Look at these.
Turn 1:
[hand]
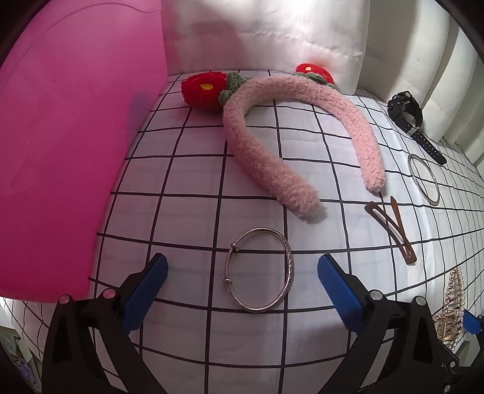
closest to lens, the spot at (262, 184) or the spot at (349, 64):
the spot at (262, 184)
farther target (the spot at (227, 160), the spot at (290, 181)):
the spot at (227, 160)
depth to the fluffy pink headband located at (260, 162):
4.8in
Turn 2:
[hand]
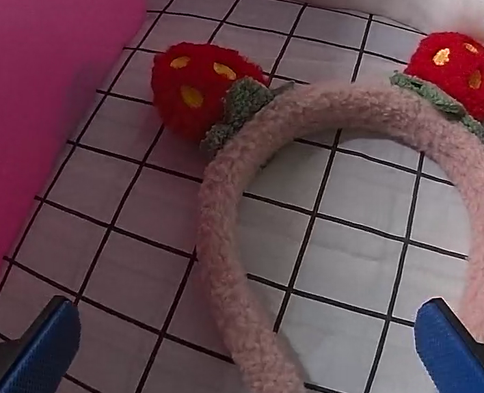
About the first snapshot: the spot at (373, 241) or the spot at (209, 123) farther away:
the spot at (209, 123)
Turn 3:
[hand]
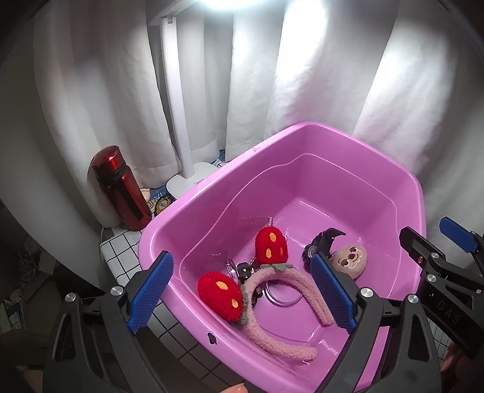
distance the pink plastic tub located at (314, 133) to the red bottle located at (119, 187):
14.4in
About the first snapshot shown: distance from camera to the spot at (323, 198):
5.3in
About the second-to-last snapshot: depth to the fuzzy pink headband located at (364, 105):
7.7in
